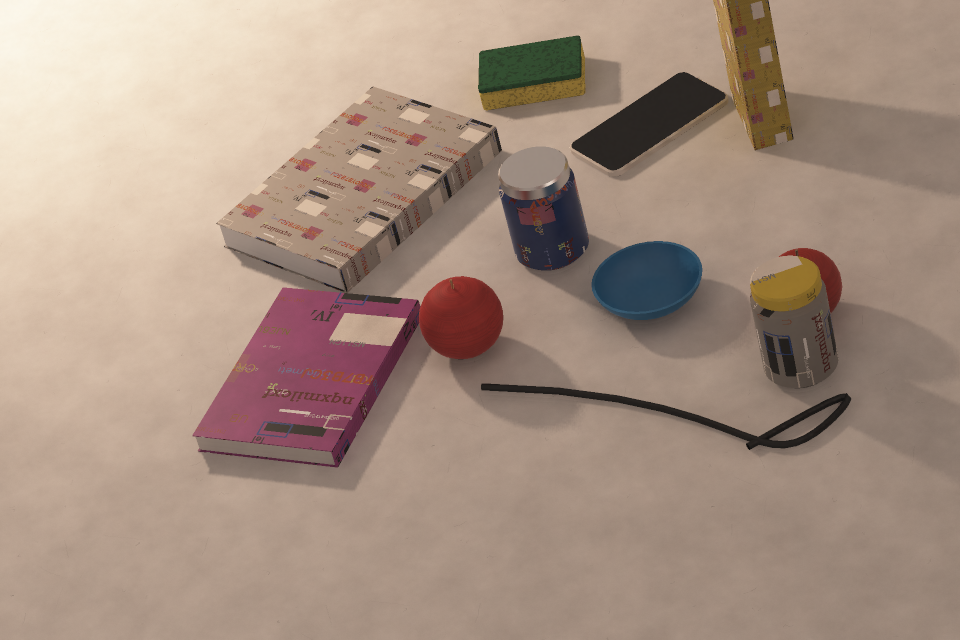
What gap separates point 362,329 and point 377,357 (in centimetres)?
4.8

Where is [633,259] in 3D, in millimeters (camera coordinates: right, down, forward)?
(146, -58, 3092)

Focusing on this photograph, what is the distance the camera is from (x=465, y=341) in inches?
118.66

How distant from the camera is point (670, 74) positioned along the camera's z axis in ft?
10.948

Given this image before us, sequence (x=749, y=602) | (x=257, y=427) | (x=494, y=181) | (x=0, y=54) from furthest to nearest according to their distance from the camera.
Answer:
(x=0, y=54), (x=494, y=181), (x=257, y=427), (x=749, y=602)

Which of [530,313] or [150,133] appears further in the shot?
[150,133]

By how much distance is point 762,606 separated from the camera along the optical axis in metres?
2.729

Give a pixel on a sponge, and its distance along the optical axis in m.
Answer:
[531,73], 3.339 m

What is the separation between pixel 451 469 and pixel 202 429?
24.9cm

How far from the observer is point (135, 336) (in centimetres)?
318.7

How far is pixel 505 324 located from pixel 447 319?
0.092 m

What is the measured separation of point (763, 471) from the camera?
285.5cm

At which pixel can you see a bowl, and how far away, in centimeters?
(647, 280), 308.4 centimeters

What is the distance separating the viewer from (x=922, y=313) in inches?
117.01

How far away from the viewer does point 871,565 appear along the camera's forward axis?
2740 mm

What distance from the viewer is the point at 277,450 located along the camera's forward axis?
2.994m

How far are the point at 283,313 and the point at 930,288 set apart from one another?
621 millimetres

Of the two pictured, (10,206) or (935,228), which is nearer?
(935,228)

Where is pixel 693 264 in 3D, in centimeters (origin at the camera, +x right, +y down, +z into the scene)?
(20.1, -5.2, 306.2)
